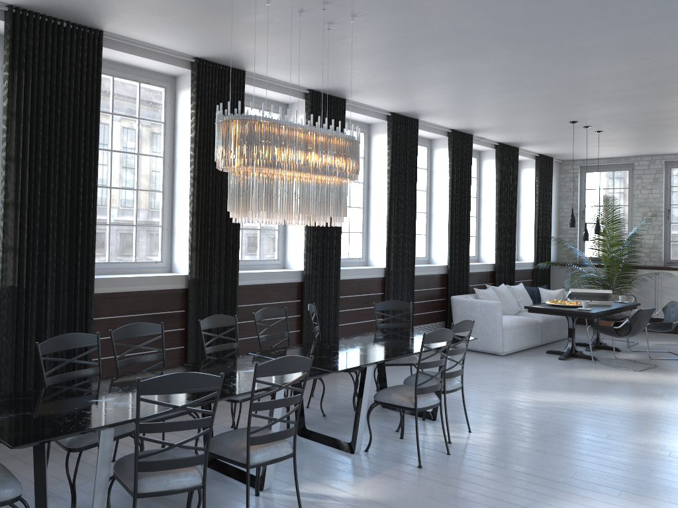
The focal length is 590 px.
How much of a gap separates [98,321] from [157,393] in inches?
104

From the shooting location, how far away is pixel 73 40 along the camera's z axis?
4.77 m

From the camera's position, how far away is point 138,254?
569 centimetres

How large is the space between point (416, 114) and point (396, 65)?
2248 mm

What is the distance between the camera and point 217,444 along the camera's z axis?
3.23 metres

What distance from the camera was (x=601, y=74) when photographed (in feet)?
19.5

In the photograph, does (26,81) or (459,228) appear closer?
(26,81)

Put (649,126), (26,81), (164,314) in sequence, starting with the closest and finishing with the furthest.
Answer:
1. (26,81)
2. (164,314)
3. (649,126)

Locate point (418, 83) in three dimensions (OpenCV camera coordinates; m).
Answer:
(0.87, -1.61, 6.43)

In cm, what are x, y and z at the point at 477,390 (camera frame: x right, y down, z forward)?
(148, 171, 625)

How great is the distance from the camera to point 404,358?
5.72 meters

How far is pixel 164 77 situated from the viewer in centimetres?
586

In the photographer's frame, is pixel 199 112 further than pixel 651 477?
Yes

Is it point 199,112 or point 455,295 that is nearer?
point 199,112

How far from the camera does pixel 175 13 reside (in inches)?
179

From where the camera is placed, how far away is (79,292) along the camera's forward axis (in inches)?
191

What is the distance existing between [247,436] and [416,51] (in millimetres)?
3728

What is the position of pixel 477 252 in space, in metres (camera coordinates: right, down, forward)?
(2.47, 0.39, 10.43)

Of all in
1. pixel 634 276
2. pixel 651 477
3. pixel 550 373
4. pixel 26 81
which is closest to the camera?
pixel 651 477

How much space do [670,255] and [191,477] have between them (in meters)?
10.8

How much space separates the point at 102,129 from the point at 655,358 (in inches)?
303

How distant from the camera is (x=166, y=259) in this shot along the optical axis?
588cm

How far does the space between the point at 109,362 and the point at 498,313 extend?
514 cm
